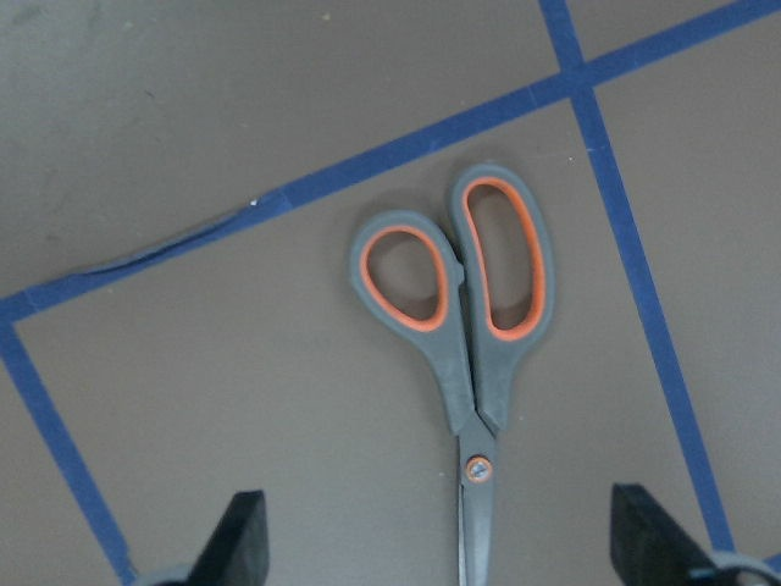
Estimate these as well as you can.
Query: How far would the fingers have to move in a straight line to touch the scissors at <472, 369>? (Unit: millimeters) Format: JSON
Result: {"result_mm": 73}
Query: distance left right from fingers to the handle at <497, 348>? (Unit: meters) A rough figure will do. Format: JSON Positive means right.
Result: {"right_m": 0.03}
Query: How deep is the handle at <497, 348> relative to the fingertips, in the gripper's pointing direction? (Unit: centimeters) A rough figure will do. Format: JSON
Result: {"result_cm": 6}
